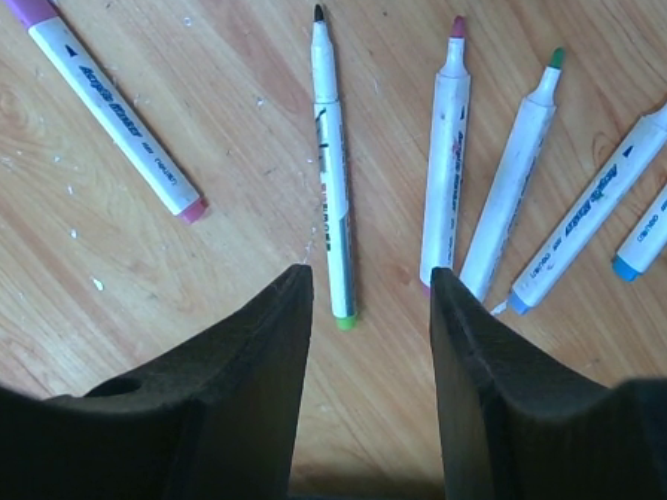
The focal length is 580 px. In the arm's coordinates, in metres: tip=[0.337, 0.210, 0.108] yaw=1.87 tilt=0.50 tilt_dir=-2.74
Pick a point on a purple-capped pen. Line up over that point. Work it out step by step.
Purple-capped pen: pixel (88, 76)
Spot straight below the gripper: (392, 174)
Offset right in the image: about -0.116 m
Offset up in the image: about 0.039 m
Image right, in the arm's axes = (cos(yaw), sin(yaw)) = (cos(1.87), sin(1.87)) = (-0.295, 0.956)
Image up, in the arm's axes = (-sin(yaw), cos(yaw)) = (-0.956, -0.295)
Move = offset right * image right + offset up * image up = -0.116 * (-0.295, 0.956) + 0.039 * (-0.956, -0.295) = (-0.003, -0.122) m
Goal = tip + move = (0.337, 0.210) + (-0.003, -0.122) = (0.334, 0.088) m
Distance to move = sqrt((-0.003)^2 + (-0.122)^2) = 0.122 m
Lined up before the move (within 0.02 m)? 0.122 >= 0.02, so no
